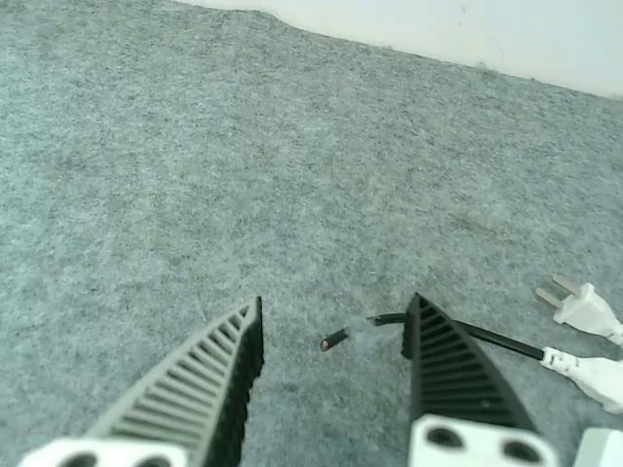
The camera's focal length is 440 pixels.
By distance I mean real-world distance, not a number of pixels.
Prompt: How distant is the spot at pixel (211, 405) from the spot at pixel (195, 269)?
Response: 14.1 centimetres

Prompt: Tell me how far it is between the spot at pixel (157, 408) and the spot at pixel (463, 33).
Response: 36.7 centimetres

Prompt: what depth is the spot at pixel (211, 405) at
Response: 8.5 centimetres

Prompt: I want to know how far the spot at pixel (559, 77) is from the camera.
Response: 36.9 centimetres

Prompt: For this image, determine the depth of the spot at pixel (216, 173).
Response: 25.9 centimetres

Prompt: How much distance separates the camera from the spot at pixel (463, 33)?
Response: 35.4 centimetres

